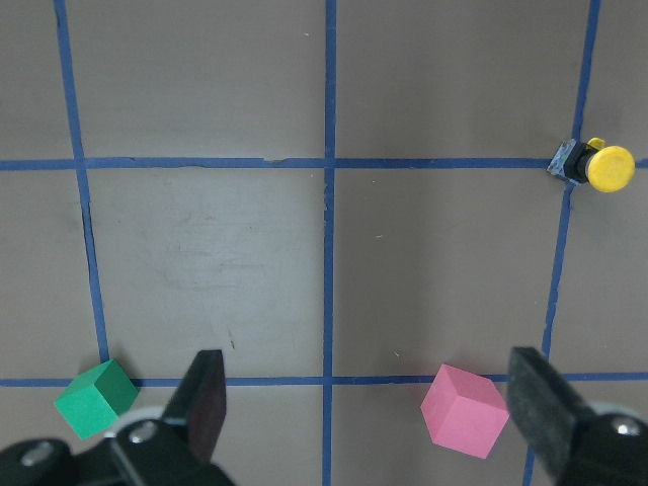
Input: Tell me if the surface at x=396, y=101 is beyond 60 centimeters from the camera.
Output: No
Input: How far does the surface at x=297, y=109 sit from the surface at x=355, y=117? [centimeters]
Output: 5.6
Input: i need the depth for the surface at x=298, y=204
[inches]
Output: 18.4
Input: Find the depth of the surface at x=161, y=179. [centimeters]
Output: 45.6
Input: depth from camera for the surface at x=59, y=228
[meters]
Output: 0.466
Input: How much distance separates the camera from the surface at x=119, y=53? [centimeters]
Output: 42.5
